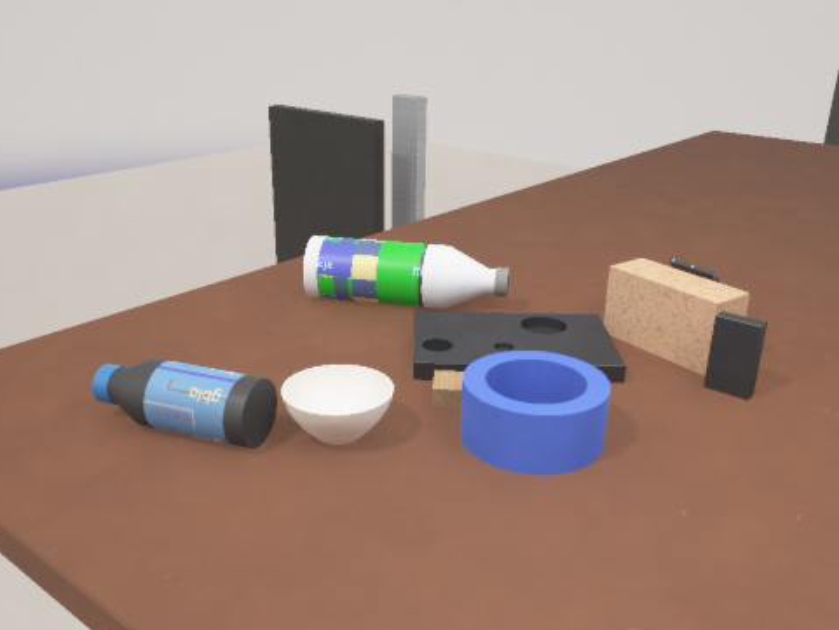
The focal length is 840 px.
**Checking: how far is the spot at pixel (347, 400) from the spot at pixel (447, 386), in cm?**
About 8 cm.

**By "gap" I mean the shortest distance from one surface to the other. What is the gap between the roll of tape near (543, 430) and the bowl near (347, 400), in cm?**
About 5 cm.

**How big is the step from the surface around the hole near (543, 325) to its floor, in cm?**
About 1 cm.

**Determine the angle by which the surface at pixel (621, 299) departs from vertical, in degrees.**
About 0 degrees.

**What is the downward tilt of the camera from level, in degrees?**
About 22 degrees.

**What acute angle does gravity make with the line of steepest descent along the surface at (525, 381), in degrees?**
About 0 degrees.

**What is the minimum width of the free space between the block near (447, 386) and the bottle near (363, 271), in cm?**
About 16 cm.

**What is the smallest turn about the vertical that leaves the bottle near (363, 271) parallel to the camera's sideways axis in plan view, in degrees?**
About 11 degrees.

